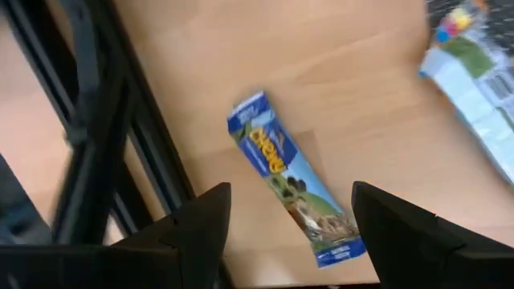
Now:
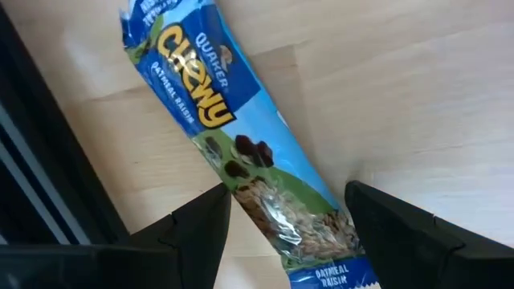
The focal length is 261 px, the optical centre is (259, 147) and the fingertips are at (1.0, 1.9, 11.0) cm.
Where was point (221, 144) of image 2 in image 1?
[279, 181]
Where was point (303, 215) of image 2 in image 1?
[323, 216]
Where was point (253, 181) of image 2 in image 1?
[296, 198]
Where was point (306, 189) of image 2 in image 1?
[324, 202]
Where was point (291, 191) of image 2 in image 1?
[316, 203]
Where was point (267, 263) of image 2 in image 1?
[300, 248]
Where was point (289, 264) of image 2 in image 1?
[316, 247]
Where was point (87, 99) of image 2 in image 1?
[198, 157]
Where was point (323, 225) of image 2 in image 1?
[334, 221]
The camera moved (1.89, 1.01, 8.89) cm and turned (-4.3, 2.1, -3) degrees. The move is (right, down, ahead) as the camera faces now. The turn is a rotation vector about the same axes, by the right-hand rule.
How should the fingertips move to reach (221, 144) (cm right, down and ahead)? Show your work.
Match in image 1: (279, 181)
Lens distortion: small
With the camera's turn undone = (279, 181) rotated by (4.3, -2.1, 3) degrees = (268, 162)
Shift in x = 268 − 221 = 47 px
Pixels from centre = 268 − 259 = 9 px
Depth = (focal length × move right − pixels from centre × move ahead) / shift = (261 × 1.89 − 9 × 8.89) / 47 = (493.29 − 80.01) / 47 = 413.28 / 47 = 8.8 cm
Right of the camera = (x − centre x) × depth / focal length = (221 − 259) × 8.8 / 261 = -1.3 cm
Down from the camera = (y − centre y) × depth / focal length = (144 − 147) × 8.8 / 261 = -0.1 cm
Offset = (right, down, depth) − fingertips = (-1.3, -0.1, 8.8) − (1.0, 1.9, 11.0) = (-2.3, -2.0, -2.2) cm
Between the fingers? no
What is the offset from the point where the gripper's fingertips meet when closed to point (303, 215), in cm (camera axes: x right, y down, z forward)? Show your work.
Match in image 1: (323, 216)
Lens distortion: small
With the camera's turn undone = (323, 216) rotated by (4.3, -2.1, 3) degrees = (309, 198)
Shift in y = 198 − 215 = -17 px
Pixels from centre = 198 − 147 = 51 px
Depth = (focal length × move down − pixels from centre × move ahead) / shift = (261 × 1.01 − 51 × 8.89) / (-17) = (263.61 − 453.39) / (-17) = -189.78 / (-17) = 11.2 cm
Right of the camera = (x − centre x) × depth / focal length = (303 − 259) × 11.2 / 261 = 1.9 cm
Down from the camera = (y − centre y) × depth / focal length = (215 − 147) × 11.2 / 261 = 2.9 cm
Offset = (right, down, depth) − fingertips = (1.9, 2.9, 11.2) − (1.0, 1.9, 11.0) = (0.9, 1.0, 0.2) cm
Between the fingers? maybe
